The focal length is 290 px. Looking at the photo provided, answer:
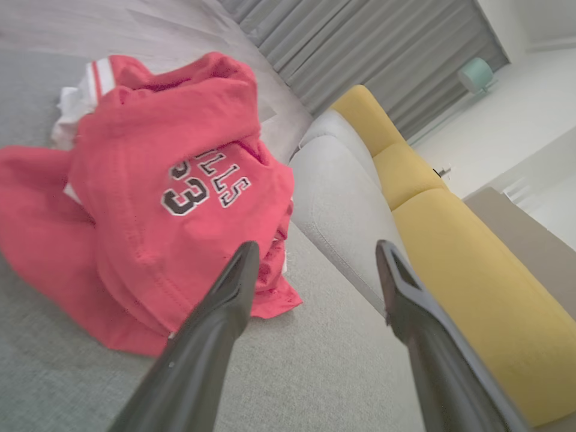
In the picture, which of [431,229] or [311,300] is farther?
[431,229]

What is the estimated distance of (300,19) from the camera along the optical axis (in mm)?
3199

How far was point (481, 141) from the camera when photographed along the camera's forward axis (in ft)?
7.08

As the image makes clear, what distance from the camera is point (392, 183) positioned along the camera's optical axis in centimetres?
193.4

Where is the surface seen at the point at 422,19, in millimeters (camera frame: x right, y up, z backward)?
(1411, 2081, -2994)

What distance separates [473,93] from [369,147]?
1264mm

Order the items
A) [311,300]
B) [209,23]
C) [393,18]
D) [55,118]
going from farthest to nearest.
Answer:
[393,18] → [209,23] → [311,300] → [55,118]

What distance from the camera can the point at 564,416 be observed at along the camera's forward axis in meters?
0.68

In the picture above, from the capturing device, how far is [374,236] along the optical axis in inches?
32.23

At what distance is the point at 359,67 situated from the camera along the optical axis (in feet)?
10.83

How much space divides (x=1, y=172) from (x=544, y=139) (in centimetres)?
230.0

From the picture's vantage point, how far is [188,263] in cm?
17.0

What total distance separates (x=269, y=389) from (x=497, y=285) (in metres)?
0.90

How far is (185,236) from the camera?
168mm

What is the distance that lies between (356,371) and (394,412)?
72 mm

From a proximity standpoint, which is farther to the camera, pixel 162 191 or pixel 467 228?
pixel 467 228

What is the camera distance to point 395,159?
7.476 feet

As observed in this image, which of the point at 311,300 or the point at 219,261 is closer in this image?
the point at 219,261

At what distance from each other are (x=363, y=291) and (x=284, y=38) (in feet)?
11.19

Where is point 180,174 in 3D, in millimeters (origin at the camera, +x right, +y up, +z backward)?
(-62, 24, -179)

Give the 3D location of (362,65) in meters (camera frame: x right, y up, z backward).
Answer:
(0.838, 1.704, -3.286)

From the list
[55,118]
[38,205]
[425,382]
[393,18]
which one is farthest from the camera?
[393,18]

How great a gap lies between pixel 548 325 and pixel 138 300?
0.92 meters
